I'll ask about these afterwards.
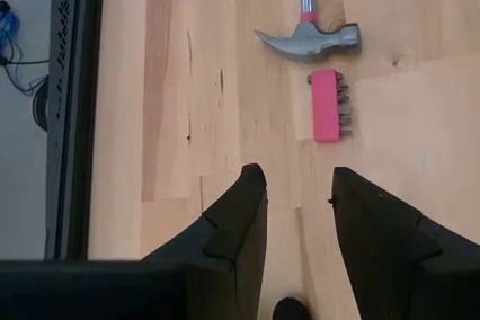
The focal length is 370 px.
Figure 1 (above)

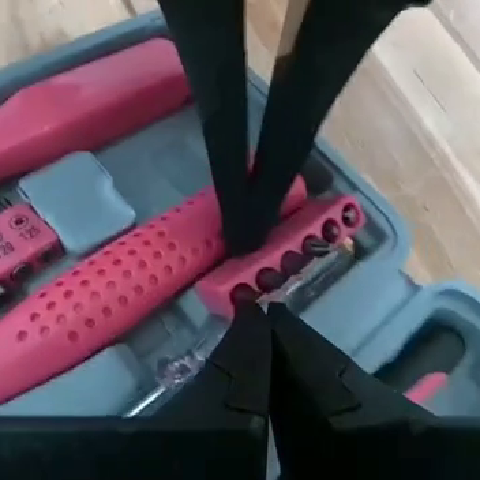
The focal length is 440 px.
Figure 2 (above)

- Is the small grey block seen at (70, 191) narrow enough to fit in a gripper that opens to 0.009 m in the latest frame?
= No
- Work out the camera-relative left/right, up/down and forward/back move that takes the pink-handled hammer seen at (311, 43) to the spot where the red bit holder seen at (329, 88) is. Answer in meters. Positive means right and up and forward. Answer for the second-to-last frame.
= [0.012, -0.032, -0.004]
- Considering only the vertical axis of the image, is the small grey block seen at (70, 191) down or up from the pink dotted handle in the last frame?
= up
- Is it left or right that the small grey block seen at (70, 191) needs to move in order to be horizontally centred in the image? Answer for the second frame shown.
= right
